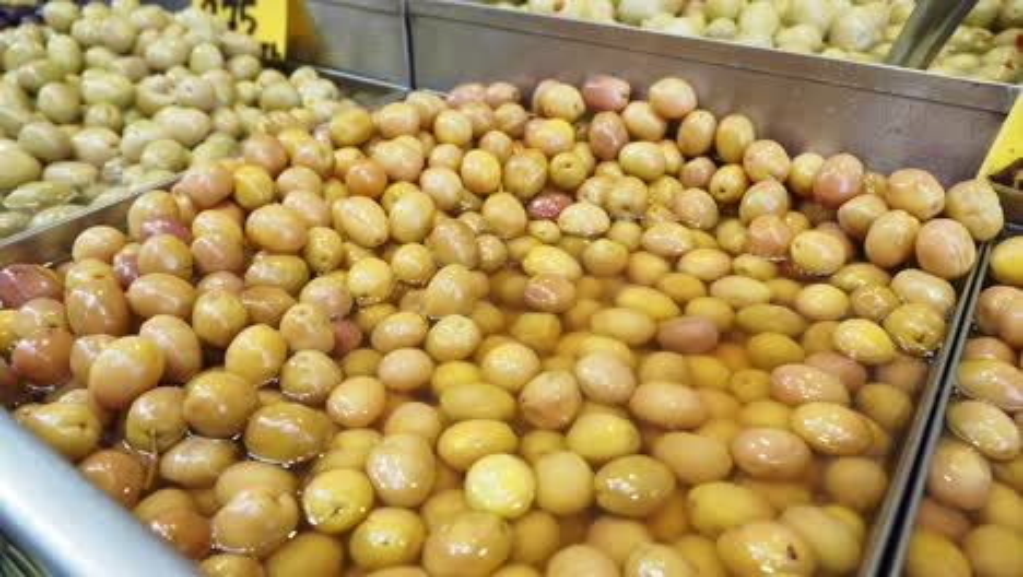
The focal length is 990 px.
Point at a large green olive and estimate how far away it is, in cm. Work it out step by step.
Pixel: (64, 427)
Endpoints: (16, 411), (97, 438)
Span in pixels = √((97 - 16)² + (438 - 411)²) = 85 px
Actual span ≈ 2.4 cm
Depth = focal length · actual span / span in pixels = 990 · 2.4 / 85 = 28.0 cm
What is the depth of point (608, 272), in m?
0.381
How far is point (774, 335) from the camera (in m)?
0.335
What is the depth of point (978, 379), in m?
0.310
